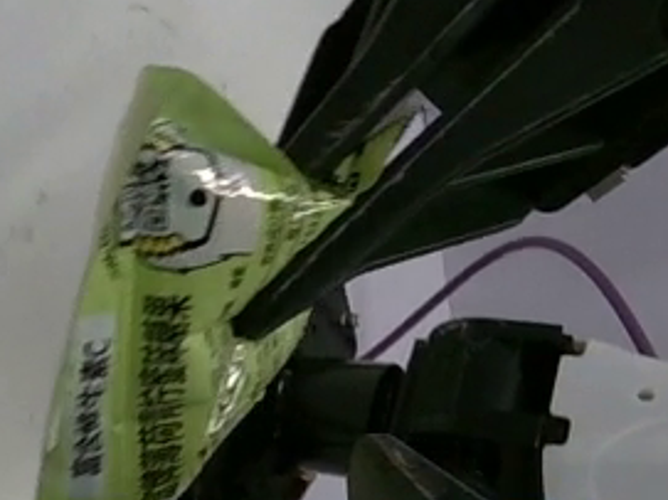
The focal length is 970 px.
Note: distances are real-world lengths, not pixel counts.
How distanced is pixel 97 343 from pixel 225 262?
0.024 m

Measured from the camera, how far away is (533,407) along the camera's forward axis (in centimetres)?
44.5

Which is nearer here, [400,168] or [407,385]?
[400,168]

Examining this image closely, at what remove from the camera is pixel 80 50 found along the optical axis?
14.60 inches

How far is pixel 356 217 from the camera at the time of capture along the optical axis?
0.519 feet

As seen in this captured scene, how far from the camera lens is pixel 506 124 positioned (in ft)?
0.518

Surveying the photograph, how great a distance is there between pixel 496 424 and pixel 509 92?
30.0cm

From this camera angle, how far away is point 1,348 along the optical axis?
32.7 centimetres

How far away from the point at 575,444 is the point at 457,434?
0.159 ft

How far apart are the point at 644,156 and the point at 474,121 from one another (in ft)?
0.204

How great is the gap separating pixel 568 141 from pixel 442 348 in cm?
28.6

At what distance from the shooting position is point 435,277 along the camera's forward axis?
2.642 ft

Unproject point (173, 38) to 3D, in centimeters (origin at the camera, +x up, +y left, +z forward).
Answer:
(9.4, 7.2, 43.4)

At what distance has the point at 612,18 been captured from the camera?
0.508 feet

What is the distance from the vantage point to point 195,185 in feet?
0.447

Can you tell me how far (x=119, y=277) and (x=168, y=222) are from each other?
10 mm

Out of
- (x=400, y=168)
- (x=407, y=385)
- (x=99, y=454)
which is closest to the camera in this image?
(x=99, y=454)

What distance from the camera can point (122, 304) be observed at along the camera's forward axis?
133 millimetres

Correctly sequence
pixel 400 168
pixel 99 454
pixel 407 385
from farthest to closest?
pixel 407 385, pixel 400 168, pixel 99 454

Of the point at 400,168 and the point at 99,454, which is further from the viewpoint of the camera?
the point at 400,168

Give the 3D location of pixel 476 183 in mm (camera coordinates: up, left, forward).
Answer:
(12, -26, 195)

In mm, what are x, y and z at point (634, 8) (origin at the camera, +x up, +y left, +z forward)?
(34, -42, 154)
